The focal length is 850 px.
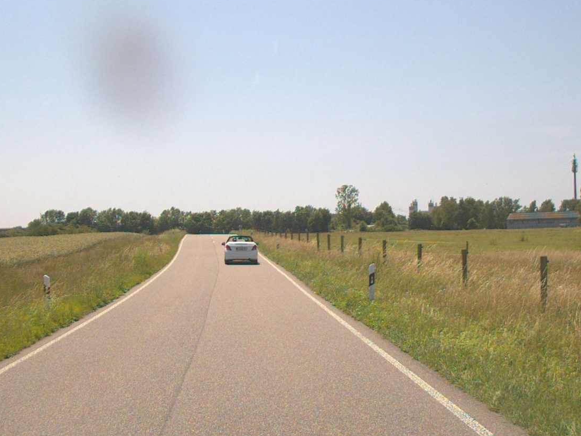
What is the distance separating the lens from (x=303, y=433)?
6.83 meters

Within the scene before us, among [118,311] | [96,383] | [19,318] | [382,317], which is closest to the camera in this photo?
[96,383]

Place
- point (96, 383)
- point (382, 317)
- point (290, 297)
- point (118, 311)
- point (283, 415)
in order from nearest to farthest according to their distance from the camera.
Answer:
point (283, 415), point (96, 383), point (382, 317), point (118, 311), point (290, 297)

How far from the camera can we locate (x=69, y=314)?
59.7ft

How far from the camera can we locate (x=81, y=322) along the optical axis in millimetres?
18077

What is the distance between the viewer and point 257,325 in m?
15.5

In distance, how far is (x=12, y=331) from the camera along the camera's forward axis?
14.1 meters

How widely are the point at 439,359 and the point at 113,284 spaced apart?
18068 mm

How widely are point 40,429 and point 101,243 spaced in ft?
205

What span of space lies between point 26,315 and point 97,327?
1.51 meters

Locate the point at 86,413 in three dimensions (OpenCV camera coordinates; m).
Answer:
(-1.91, 1.75, 7.98)

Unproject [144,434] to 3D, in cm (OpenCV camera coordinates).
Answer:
(-117, 165, 680)

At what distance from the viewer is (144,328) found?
15.8 metres

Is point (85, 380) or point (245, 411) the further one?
point (85, 380)

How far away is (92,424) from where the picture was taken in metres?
7.36

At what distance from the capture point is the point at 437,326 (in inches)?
487

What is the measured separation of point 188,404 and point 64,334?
806 centimetres

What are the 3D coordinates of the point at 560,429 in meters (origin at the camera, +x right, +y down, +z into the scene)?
(2.09, 1.56, 6.58)

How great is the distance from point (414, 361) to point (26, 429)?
5.26 metres

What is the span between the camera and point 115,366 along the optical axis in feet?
36.1

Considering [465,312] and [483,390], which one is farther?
[465,312]

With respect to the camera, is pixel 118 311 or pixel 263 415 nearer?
pixel 263 415

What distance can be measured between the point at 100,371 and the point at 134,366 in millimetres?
560
